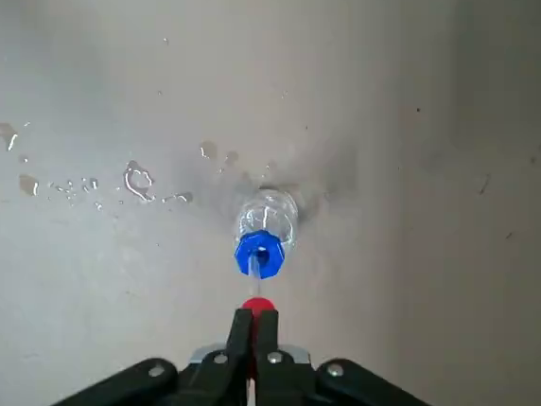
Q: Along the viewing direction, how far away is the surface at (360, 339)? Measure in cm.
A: Approximately 39.8 centimeters.
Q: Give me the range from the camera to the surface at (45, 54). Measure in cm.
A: 34.5 centimeters from the camera.
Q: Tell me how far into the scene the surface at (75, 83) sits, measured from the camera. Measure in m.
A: Maybe 0.350 meters.
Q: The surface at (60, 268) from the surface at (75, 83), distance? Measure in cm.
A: 19.8 centimeters
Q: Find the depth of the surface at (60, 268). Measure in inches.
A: 15.9 inches or so.
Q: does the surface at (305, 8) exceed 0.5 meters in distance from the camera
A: no
